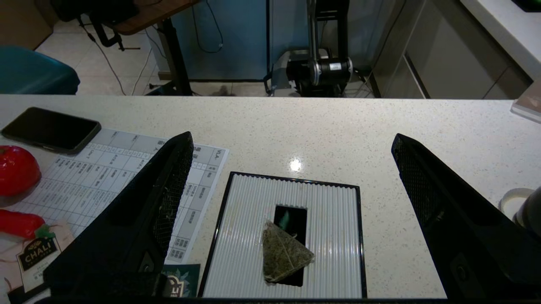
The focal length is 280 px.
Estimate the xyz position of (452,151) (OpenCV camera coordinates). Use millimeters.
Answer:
(320, -5, 482)

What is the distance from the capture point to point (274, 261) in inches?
9.15

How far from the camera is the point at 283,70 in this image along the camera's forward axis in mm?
1572

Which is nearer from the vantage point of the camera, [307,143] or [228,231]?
[228,231]

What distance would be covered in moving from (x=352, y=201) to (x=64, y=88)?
123.9 centimetres

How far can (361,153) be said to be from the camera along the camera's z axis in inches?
18.68

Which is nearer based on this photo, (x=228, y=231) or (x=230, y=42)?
(x=228, y=231)

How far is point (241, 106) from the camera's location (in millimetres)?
566

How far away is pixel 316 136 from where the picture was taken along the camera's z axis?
0.497m

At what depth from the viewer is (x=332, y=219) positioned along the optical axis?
260 mm

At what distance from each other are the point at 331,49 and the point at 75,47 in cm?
207.6

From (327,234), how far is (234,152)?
283 mm

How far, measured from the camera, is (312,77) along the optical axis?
130.9 cm

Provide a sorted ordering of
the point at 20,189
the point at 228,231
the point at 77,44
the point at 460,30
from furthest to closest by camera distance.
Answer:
the point at 77,44 > the point at 460,30 > the point at 20,189 > the point at 228,231

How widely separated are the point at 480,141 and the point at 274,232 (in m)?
0.462

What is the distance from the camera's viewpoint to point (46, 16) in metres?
2.414

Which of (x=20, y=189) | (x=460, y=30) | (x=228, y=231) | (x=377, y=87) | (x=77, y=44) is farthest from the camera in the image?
(x=77, y=44)

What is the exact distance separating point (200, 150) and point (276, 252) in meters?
0.309

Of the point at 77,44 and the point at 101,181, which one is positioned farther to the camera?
the point at 77,44

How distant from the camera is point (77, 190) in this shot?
0.449 meters

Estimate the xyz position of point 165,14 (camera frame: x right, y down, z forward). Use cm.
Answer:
(-36.9, -49.4, 96.3)

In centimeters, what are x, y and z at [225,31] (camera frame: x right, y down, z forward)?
(-28.1, -77.8, 172.9)

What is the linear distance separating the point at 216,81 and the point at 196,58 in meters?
0.209
